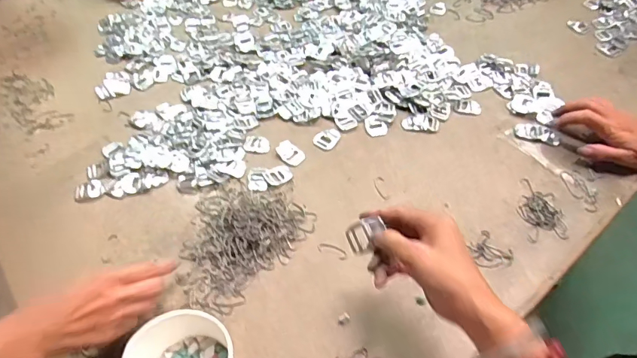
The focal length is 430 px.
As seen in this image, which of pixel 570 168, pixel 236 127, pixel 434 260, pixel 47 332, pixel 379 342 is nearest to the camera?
pixel 434 260

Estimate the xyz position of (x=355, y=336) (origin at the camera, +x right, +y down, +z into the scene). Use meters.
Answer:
(0.039, 0.167, 0.457)

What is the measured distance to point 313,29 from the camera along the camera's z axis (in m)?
0.807

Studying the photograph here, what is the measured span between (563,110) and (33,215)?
2.438 ft

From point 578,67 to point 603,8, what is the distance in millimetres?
192

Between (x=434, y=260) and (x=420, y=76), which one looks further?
(x=420, y=76)

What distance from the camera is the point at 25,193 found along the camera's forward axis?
0.596m

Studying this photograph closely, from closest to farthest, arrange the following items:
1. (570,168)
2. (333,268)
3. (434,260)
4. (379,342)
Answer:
1. (434,260)
2. (379,342)
3. (333,268)
4. (570,168)

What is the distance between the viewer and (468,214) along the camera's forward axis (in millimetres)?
548

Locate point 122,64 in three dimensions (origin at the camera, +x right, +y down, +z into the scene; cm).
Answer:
(-35.2, -20.6, 77.3)

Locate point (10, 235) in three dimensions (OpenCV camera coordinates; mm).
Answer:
(-397, 72, 556)

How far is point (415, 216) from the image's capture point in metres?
0.395

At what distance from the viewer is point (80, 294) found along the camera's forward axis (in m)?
0.407

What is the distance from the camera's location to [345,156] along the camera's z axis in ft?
2.025

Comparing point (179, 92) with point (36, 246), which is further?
point (179, 92)

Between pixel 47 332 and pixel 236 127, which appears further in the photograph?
pixel 236 127

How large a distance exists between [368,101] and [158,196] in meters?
0.340

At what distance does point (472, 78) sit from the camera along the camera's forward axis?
27.71 inches

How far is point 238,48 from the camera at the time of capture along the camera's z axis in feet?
2.556

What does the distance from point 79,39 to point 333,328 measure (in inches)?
29.16

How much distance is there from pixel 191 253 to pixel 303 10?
558 mm

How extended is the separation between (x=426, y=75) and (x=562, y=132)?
0.216 meters

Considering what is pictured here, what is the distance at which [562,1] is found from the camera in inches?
33.24
